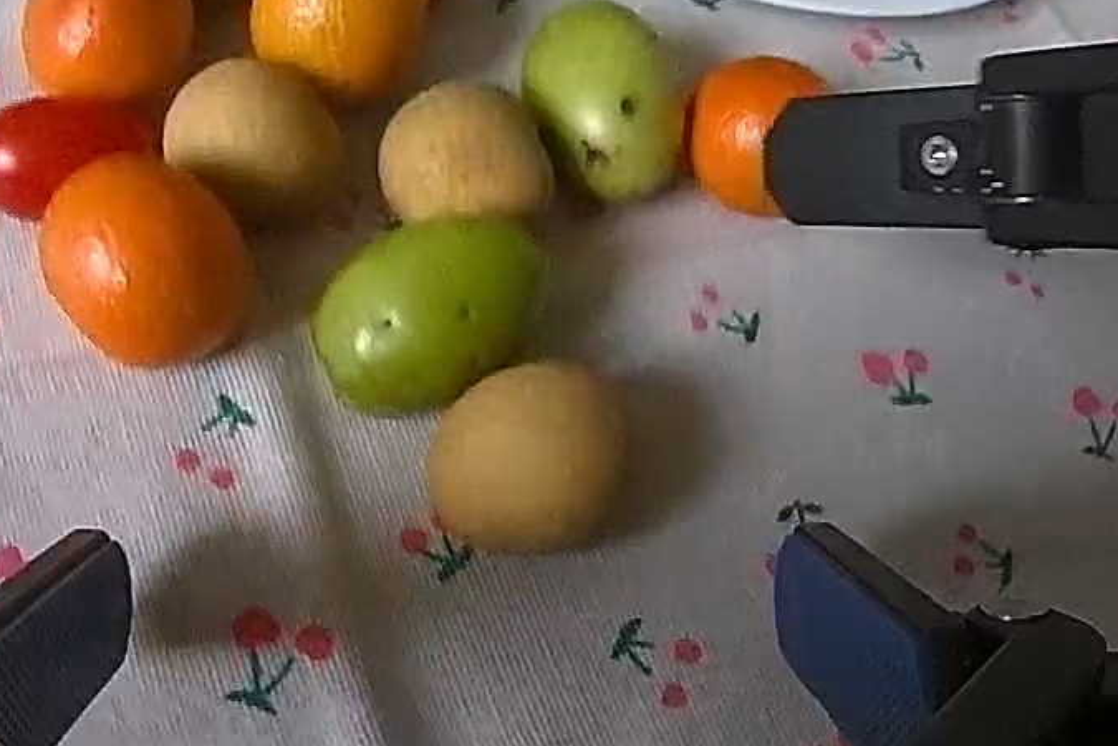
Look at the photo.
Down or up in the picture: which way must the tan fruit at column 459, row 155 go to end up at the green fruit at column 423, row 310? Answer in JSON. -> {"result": "down"}
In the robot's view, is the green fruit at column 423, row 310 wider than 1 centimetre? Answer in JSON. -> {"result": true}
